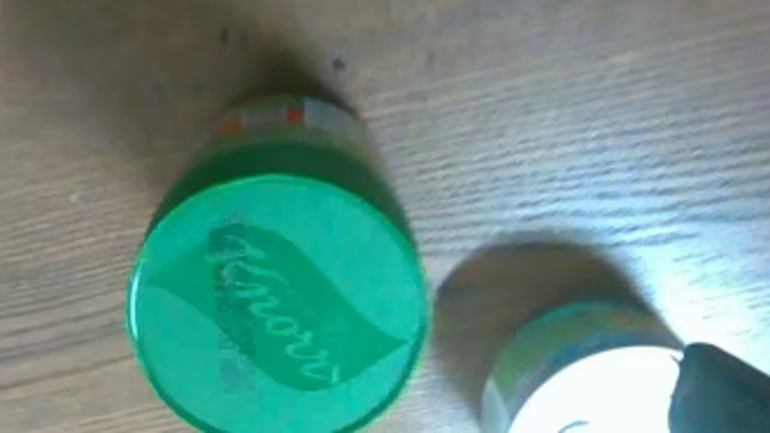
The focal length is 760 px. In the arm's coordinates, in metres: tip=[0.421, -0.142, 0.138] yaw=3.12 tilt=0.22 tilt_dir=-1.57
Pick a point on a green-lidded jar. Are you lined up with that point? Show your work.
Green-lidded jar: pixel (280, 287)
Where the gripper would land: (289, 217)
Error right in the picture ≈ -0.002 m
Error up in the picture ≈ -0.016 m
Picture right, in the arm's axes = (cos(yaw), sin(yaw)) = (cos(3.12), sin(3.12)) = (-1.000, 0.022)
Picture up, in the arm's axes = (-sin(yaw), cos(yaw)) = (-0.022, -1.000)
Move = error right × picture right + error up × picture up = -0.002 × (-1.000, 0.022) + (-0.016) × (-0.022, -1.000) = (0.002, 0.016) m
Goal = tip + move = (0.421, -0.142) + (0.002, 0.016) = (0.423, -0.126) m
Length of the move = √(0.002² + 0.016²) = 0.016 m
Lined up (within 0.02 m)? 0.016 < 0.02, so yes
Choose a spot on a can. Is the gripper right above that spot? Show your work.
Can: pixel (575, 406)
Where the gripper would land: (289, 217)
Error right in the picture ≈ 0.086 m
Error up in the picture ≈ -0.077 m
Picture right, in the arm's axes = (cos(yaw), sin(yaw)) = (cos(3.12), sin(3.12)) = (-1.000, 0.022)
Picture up, in the arm's axes = (-sin(yaw), cos(yaw)) = (-0.022, -1.000)
Move = error right × picture right + error up × picture up = 0.086 × (-1.000, 0.022) + (-0.077) × (-0.022, -1.000) = (-0.084, 0.079) m
Goal = tip + move = (0.421, -0.142) + (-0.084, 0.079) = (0.337, -0.063) m
Length of the move = √((-0.084)² + 0.079²) = 0.115 m
Lined up (within 0.02 m)? 0.115 ≥ 0.02, so no
